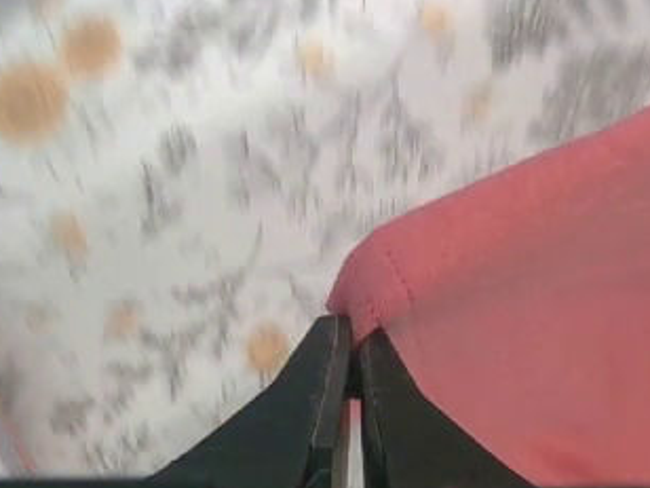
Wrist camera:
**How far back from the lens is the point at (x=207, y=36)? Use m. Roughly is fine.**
The point at (x=207, y=36) sits about 0.38 metres away.

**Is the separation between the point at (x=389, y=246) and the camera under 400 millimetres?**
yes

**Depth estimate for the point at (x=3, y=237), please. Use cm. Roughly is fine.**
38 centimetres.

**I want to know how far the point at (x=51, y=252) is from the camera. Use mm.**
Approximately 379 millimetres.

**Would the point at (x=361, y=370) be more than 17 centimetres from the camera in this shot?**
no

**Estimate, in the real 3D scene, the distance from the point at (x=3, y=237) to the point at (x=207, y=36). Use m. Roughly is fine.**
Somewhere around 0.13 metres.

